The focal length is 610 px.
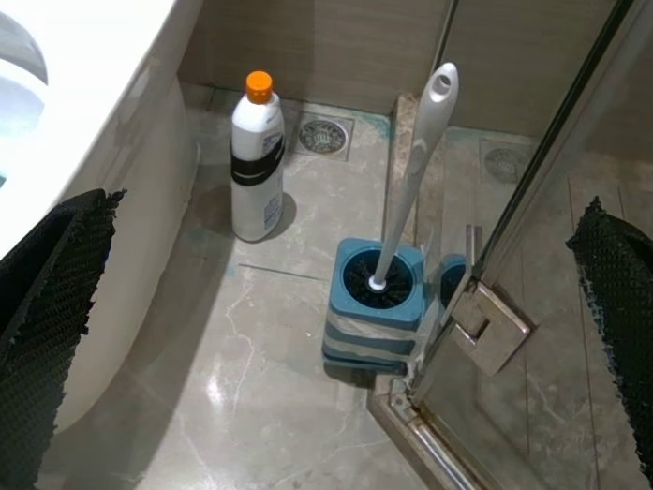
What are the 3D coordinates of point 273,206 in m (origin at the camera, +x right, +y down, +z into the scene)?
(-0.076, -0.055, 0.850)

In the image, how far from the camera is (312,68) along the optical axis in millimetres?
1015

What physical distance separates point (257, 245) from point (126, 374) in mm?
266

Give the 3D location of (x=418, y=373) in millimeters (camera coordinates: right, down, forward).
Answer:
(100, 139, 664)

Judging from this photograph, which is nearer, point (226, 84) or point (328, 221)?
point (328, 221)

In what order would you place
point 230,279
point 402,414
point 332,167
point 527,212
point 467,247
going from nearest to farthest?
1. point 527,212
2. point 467,247
3. point 402,414
4. point 230,279
5. point 332,167

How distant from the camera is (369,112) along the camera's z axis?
1.075 meters

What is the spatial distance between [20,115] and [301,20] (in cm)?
50.4

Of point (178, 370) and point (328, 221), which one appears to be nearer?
point (178, 370)

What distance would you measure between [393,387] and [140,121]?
1.384ft

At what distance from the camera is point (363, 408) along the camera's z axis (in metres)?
0.759

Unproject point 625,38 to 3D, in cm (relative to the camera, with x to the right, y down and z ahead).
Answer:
(14.6, -10.1, 30.2)

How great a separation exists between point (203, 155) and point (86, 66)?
50.7 centimetres

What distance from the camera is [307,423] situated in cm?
74.1

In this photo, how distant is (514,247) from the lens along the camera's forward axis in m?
0.427

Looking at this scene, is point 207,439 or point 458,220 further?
point 207,439

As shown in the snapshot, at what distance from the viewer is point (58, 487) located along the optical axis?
2.162 feet

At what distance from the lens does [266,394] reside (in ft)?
2.486

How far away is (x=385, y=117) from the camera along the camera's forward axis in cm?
107.8

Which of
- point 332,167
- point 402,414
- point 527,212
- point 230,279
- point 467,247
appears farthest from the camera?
point 332,167

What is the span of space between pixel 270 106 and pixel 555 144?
42.2 cm

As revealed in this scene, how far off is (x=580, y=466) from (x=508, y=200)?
236 millimetres

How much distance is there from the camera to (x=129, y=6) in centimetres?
53.1
